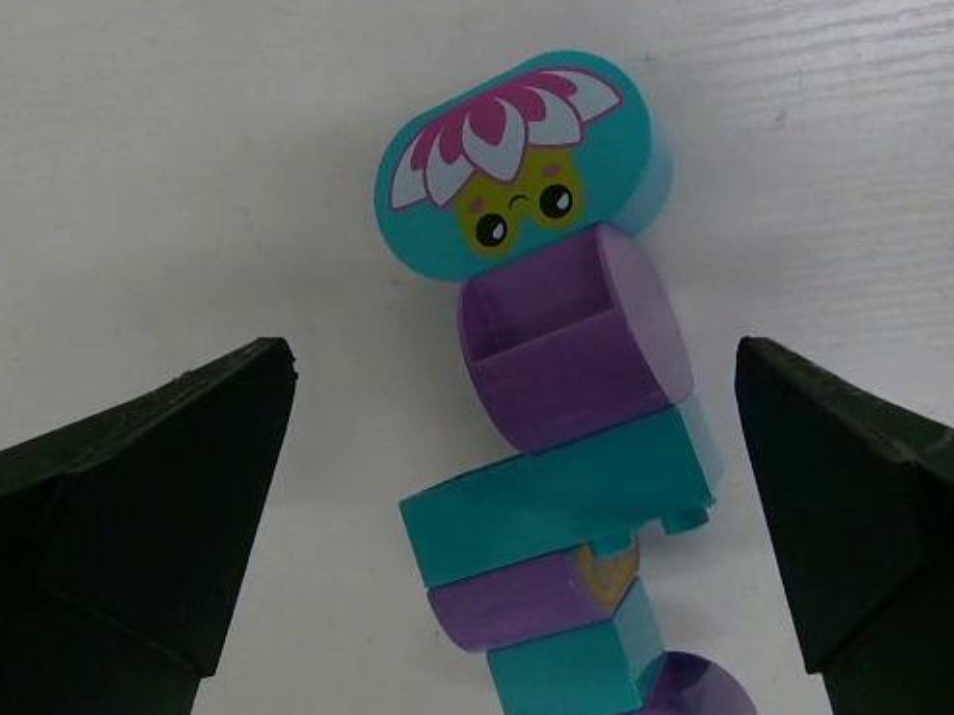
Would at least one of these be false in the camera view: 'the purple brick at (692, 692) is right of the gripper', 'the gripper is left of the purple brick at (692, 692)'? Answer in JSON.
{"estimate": "no"}
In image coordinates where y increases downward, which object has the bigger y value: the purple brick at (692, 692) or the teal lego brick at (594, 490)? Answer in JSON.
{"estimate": "the purple brick"}
